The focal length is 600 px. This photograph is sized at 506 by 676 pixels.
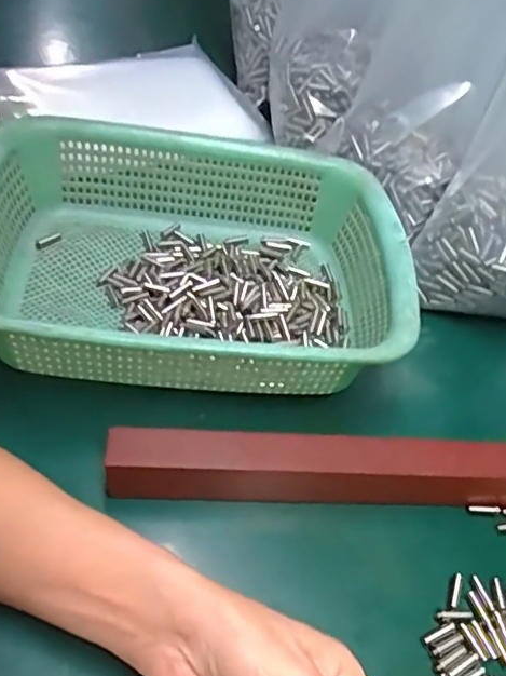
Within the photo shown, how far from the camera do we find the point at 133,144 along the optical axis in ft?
1.602

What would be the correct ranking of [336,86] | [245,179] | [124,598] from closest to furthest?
[124,598], [245,179], [336,86]

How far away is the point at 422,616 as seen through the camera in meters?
0.328

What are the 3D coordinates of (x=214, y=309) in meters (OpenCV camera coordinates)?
(-0.028, -0.020, 0.451)

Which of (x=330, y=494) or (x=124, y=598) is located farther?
(x=330, y=494)

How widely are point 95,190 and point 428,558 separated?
0.377 meters

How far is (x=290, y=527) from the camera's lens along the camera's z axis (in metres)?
0.358

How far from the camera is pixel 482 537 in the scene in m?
0.367

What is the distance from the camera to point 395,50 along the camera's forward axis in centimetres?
53.7

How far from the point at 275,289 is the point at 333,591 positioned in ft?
0.736

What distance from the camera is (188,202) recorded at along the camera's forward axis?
0.521 meters

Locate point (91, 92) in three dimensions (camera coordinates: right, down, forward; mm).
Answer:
(-161, -243, 630)

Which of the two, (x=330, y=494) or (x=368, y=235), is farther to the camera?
(x=368, y=235)

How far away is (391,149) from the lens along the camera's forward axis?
1.700 feet

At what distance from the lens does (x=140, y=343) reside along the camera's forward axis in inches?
13.49

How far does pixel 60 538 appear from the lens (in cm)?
27.8

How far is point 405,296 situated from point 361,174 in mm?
143

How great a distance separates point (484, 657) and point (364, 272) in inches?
11.06

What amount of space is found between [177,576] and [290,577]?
0.101 m

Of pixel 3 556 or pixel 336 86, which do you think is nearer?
pixel 3 556

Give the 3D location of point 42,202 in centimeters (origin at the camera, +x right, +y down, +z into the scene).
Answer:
(-16.6, -10.5, 49.2)

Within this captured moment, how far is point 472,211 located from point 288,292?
0.152 metres

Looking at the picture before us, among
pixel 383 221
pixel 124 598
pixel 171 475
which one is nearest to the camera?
pixel 124 598
